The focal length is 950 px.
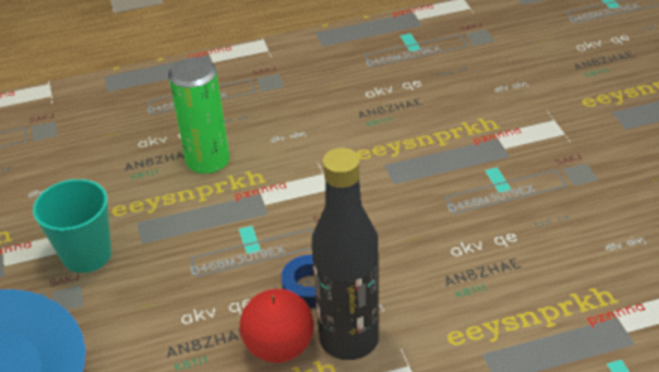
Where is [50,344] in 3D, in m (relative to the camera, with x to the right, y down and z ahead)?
(-0.278, 0.157, 0.937)

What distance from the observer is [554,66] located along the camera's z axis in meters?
1.254

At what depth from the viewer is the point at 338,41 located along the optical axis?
51.94 inches

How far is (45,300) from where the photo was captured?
3.189ft

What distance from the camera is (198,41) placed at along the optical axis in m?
2.696

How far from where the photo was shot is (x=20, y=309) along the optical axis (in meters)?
0.969

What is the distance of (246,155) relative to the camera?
3.777ft

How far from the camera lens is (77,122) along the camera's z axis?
1.213 meters

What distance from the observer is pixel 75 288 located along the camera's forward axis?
100.3cm
